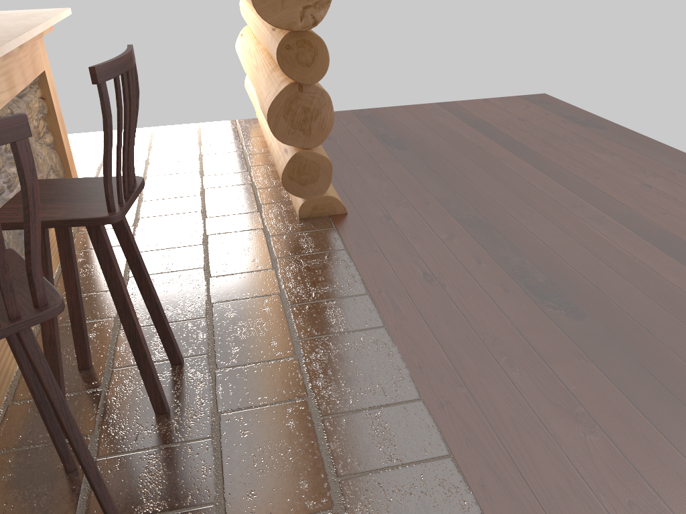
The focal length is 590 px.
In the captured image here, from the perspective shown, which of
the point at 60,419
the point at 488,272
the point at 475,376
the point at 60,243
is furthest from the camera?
the point at 488,272

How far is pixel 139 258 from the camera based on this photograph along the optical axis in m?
2.29

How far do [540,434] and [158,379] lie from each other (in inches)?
57.0

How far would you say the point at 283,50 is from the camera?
3348 millimetres

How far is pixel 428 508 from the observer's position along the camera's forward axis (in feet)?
6.24

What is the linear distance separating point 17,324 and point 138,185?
861 mm

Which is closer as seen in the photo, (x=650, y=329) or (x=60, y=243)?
(x=60, y=243)

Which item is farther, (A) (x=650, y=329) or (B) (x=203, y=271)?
(B) (x=203, y=271)

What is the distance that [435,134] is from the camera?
547cm

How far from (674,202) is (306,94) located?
2.54 m

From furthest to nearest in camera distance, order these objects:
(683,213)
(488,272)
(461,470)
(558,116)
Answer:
(558,116) > (683,213) > (488,272) > (461,470)

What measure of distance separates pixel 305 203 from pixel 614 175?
7.73 ft

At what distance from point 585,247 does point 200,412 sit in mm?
2356

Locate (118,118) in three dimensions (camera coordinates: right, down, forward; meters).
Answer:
(-0.70, -0.43, 1.84)

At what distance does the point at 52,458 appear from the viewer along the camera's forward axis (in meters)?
2.13

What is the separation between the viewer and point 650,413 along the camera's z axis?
7.37ft

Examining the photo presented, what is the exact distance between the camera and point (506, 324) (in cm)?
278

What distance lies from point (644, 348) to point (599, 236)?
1.11 m

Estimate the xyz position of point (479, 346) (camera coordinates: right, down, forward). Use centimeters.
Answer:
(61, 40, 264)

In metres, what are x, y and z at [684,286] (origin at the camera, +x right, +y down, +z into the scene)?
(1.75, 0.15, 3.04)

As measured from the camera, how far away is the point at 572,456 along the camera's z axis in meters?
2.07

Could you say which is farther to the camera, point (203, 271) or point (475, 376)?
point (203, 271)

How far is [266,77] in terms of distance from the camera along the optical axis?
12.9 ft
